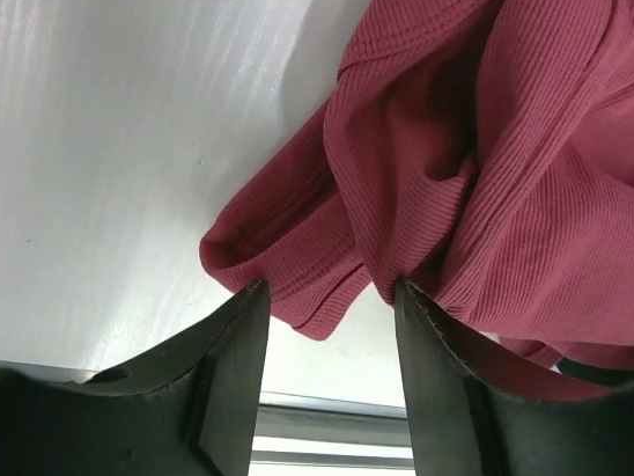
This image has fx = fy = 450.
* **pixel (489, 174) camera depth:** 128 mm
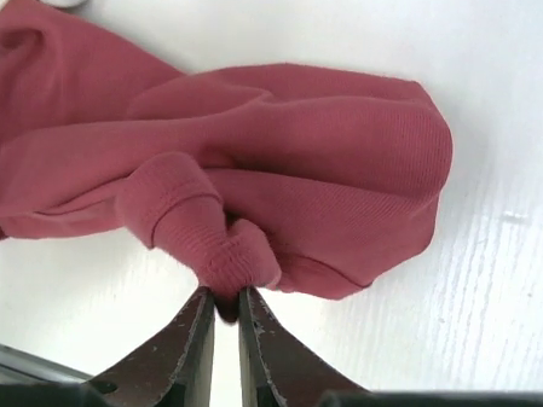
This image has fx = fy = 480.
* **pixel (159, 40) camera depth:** 336 mm
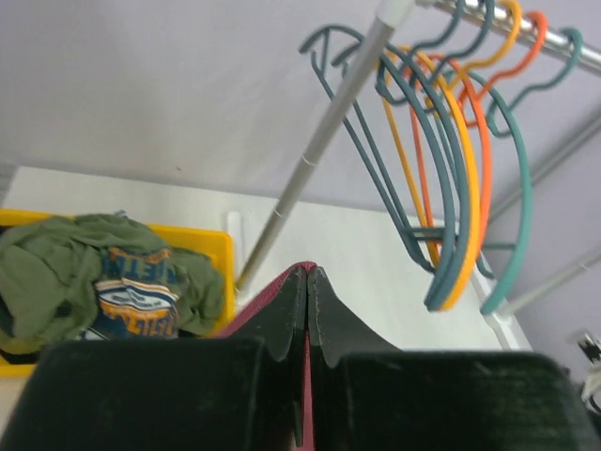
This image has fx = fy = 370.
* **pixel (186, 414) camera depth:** 30 mm
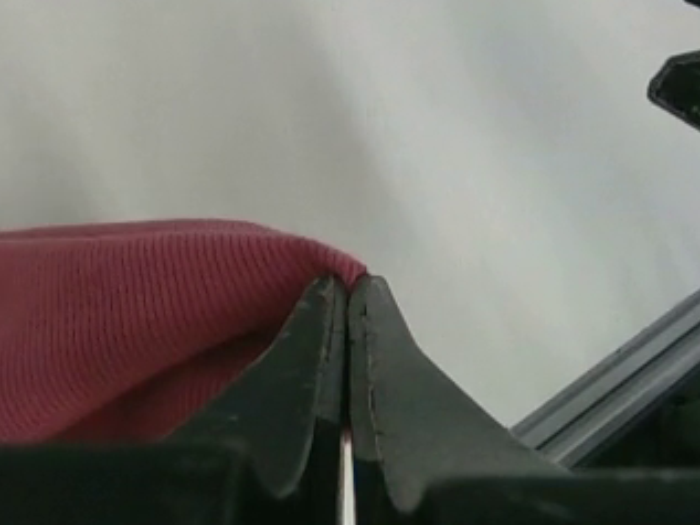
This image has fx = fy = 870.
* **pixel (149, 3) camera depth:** 403 mm
